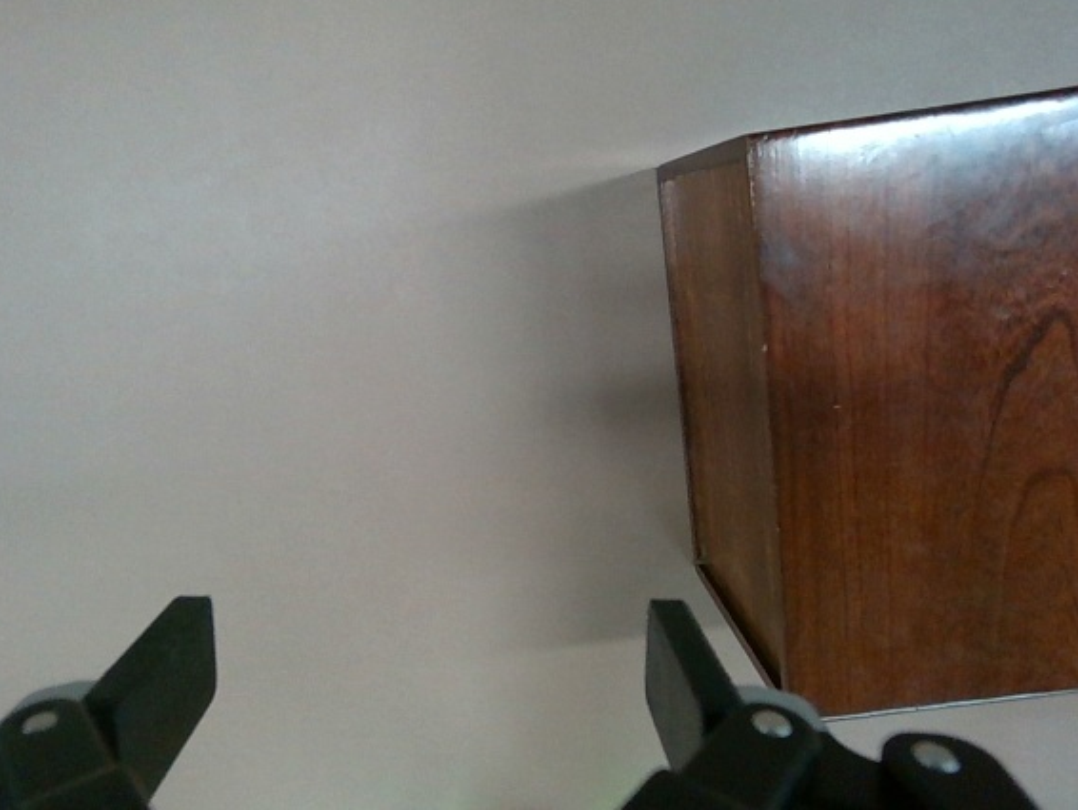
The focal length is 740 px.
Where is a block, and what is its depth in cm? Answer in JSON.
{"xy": [875, 271], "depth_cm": 39.1}
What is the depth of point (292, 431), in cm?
63.2
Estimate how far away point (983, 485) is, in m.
0.410
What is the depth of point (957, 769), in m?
0.092
